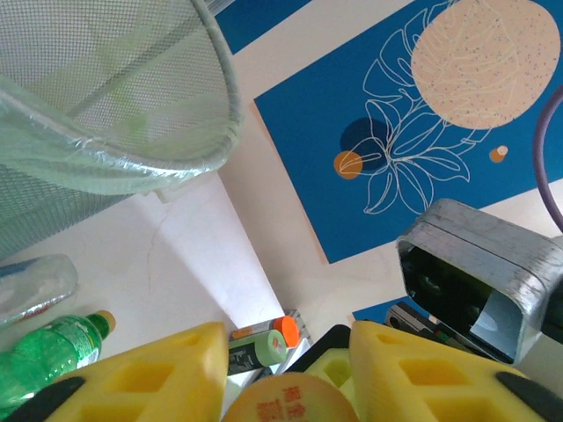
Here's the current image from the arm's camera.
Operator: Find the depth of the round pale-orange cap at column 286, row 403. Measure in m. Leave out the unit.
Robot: 0.075
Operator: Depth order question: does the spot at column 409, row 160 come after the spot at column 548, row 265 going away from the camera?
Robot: Yes
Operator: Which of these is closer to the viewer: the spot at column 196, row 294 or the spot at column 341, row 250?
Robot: spot at column 196, row 294
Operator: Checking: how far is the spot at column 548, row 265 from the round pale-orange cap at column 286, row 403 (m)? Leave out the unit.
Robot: 0.077
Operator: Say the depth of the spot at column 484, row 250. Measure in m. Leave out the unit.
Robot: 0.099
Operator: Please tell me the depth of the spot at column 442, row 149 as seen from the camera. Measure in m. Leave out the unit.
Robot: 0.676
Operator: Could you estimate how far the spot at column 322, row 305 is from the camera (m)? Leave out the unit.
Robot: 0.823
